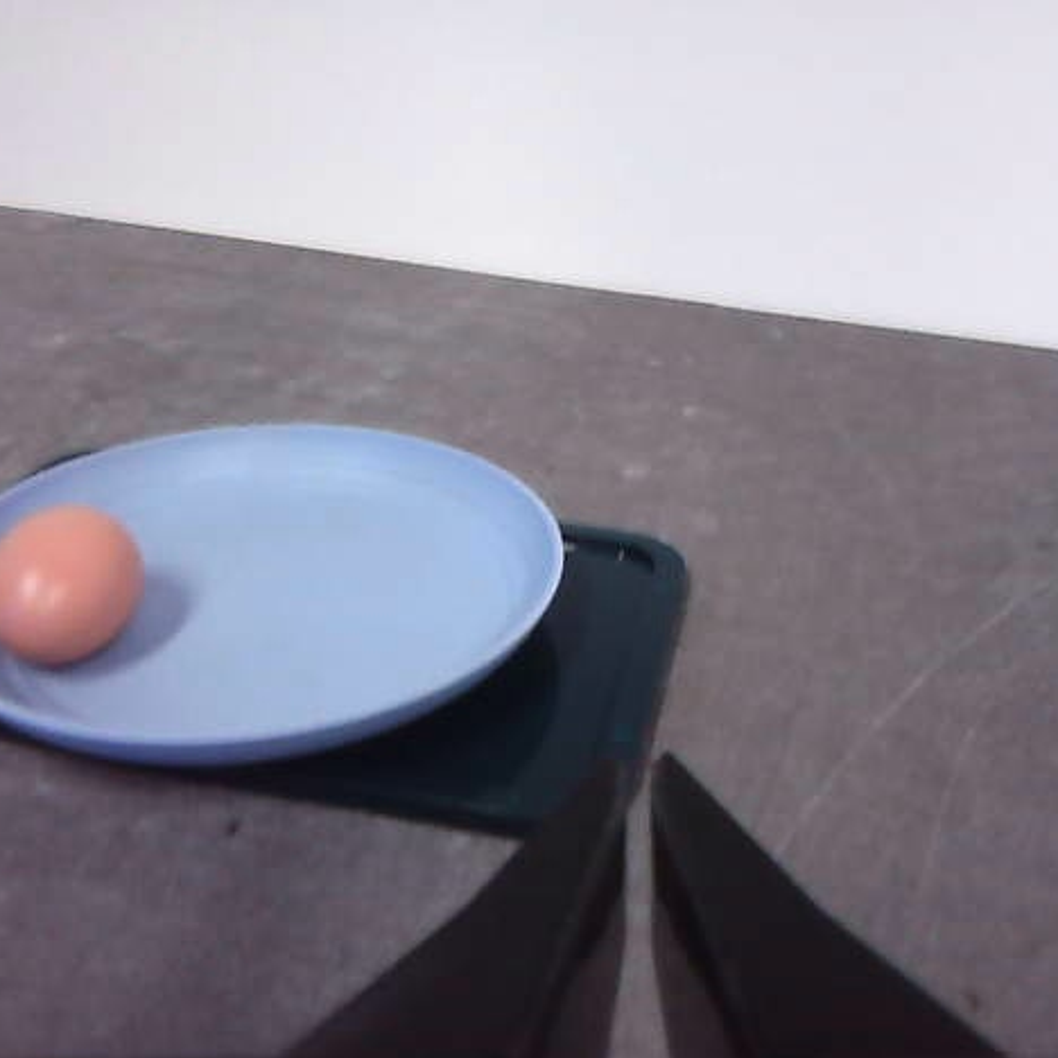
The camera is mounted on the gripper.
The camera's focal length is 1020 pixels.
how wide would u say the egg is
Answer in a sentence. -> I'd put it at 48 millimetres.
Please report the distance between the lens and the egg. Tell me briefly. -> Approximately 297 millimetres.
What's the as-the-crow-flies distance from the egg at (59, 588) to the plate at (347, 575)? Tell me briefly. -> About 96 millimetres apart.
